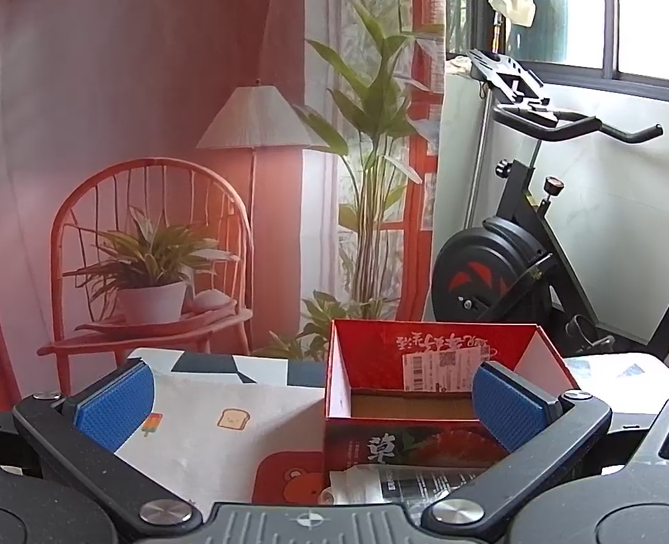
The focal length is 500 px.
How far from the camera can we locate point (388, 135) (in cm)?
101.0

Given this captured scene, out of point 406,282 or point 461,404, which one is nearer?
point 461,404

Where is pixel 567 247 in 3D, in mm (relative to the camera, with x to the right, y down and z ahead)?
(700, -69, 1373)

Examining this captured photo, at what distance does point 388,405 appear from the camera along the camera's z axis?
0.66 metres

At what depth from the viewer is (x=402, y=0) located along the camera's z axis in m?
0.92

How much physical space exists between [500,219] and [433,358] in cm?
73.4

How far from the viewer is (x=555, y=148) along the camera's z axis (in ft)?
4.38

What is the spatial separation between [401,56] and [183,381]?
2.487 ft

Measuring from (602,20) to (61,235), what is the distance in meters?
1.52

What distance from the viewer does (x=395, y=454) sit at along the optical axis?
0.46 meters

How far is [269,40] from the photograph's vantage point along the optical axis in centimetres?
81.7

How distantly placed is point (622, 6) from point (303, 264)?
1196mm

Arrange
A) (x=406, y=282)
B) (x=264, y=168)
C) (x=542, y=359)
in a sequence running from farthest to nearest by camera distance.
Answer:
(x=406, y=282)
(x=264, y=168)
(x=542, y=359)

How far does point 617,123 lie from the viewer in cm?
113.3

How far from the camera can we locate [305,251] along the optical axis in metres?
1.01

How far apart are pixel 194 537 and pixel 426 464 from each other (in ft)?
1.49

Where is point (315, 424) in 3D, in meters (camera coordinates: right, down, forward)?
(-0.023, 0.198, 0.622)

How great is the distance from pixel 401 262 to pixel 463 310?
1.215 ft

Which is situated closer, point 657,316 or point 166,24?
point 166,24

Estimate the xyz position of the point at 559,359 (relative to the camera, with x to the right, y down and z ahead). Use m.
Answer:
(0.272, 0.107, 0.551)

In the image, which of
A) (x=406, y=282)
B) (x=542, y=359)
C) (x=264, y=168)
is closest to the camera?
(x=542, y=359)

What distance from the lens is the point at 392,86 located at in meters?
0.98
